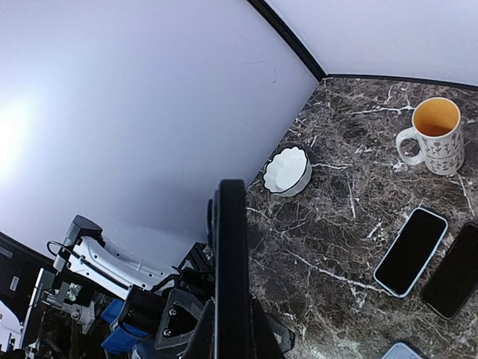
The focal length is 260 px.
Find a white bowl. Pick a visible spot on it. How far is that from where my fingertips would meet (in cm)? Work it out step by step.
Where the fingertips would meet: pixel (233, 310), depth ≈ 9.4 cm
White bowl: pixel (287, 175), depth ≈ 66.6 cm
Forward = object depth - fingertip depth = 66.6 - 9.4 = 57.2 cm
Right of the fingertips ≈ 14.7 cm
Down from the fingertips ≈ -6.4 cm
Straight-line distance = √(forward² + right² + down²) = √(57.2² + 14.7² + (-6.4)²) = 59.4 cm
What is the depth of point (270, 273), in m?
0.556
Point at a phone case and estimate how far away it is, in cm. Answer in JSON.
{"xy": [419, 209], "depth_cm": 36.7}
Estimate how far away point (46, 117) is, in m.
0.524
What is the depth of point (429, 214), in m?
0.350
